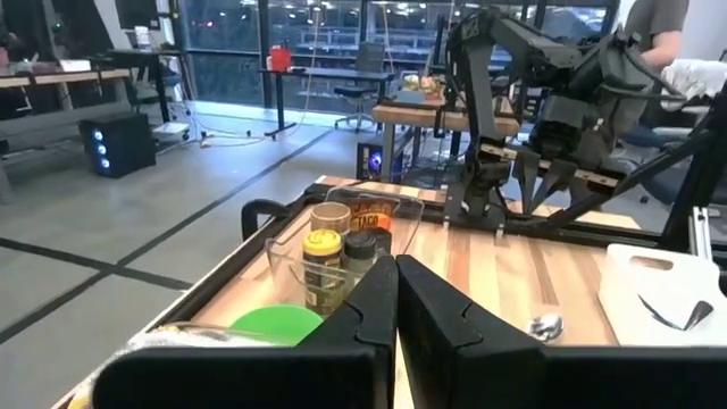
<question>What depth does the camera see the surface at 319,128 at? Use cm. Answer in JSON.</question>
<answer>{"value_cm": 497.7}</answer>
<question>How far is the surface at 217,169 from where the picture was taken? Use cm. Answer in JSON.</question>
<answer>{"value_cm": 357.4}</answer>
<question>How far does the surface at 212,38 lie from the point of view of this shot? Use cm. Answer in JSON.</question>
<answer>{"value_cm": 490.6}</answer>
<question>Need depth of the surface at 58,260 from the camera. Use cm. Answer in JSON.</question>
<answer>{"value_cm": 209.5}</answer>
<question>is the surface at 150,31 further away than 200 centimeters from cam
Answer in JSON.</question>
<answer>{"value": true}</answer>
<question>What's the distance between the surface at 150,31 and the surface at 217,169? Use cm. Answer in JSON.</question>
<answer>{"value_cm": 165.6}</answer>
